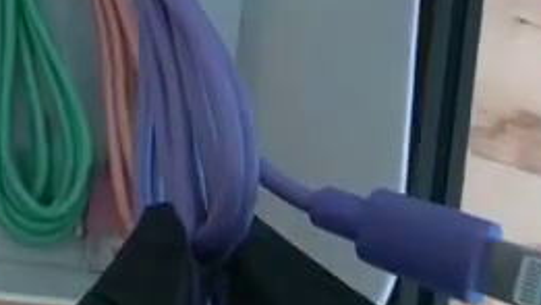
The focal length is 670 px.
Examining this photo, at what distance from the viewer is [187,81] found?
10.6cm

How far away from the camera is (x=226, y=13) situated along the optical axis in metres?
0.222

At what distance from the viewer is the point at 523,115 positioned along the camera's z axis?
28.4cm

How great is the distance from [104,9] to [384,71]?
7.7cm

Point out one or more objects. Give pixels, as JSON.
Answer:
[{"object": "orange cable", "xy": [117, 75]}, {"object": "green cable", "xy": [19, 54]}, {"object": "purple cable", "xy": [181, 54]}]

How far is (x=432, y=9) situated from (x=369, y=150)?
10.2cm

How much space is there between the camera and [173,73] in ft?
0.352

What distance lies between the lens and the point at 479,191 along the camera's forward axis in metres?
0.270

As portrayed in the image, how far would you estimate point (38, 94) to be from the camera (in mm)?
182

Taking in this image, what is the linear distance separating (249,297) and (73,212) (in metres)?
0.111

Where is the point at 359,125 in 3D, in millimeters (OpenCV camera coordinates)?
(20, -6, 164)

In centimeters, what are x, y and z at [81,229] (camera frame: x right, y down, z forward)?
(-5.4, 2.2, 18.7)

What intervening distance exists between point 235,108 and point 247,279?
31 mm

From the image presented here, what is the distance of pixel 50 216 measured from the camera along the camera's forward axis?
176 millimetres

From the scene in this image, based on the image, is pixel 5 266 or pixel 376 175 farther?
pixel 5 266

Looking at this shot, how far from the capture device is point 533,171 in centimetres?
28.3

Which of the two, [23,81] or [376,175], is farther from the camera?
[23,81]
